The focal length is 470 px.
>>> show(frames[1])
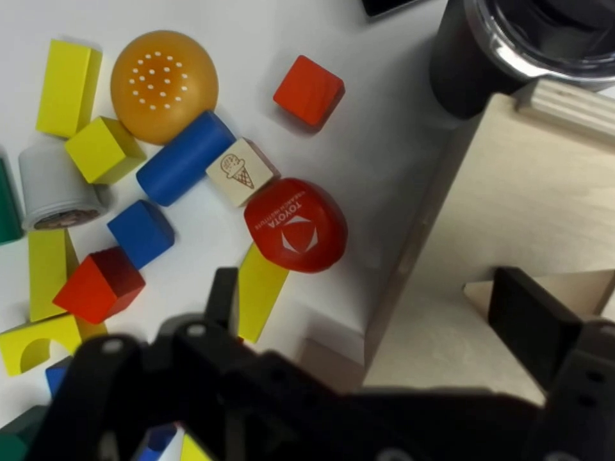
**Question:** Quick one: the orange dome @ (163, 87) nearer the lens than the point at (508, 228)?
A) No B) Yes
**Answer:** A)

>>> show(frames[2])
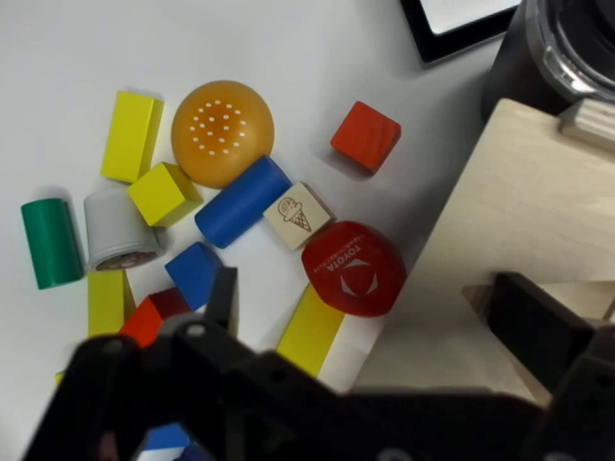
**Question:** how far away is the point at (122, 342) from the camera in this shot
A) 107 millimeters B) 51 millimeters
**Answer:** A)

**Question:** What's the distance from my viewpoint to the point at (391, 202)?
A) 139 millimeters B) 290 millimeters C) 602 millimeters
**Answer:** B)

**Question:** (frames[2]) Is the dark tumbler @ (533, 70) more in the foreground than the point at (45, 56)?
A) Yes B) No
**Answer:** A)

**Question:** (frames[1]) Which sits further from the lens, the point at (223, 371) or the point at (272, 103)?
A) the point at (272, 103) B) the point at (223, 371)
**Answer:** A)

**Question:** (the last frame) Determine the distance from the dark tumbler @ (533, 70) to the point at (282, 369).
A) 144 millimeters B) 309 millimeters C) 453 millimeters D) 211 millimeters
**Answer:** A)

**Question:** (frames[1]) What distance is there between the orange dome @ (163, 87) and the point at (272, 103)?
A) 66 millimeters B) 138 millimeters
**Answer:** A)

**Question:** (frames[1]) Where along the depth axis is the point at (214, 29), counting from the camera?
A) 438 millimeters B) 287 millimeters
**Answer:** B)

